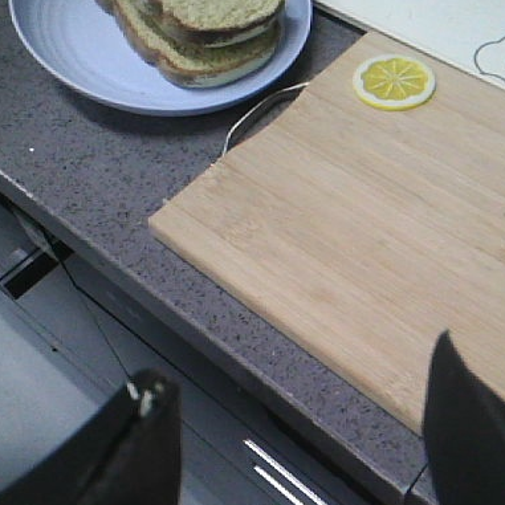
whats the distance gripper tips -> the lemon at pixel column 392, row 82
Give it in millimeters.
Estimated at 384 millimeters.
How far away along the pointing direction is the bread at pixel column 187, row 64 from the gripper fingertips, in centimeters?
Estimated 39.1 centimeters.
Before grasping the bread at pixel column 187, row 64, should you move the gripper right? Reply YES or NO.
NO.
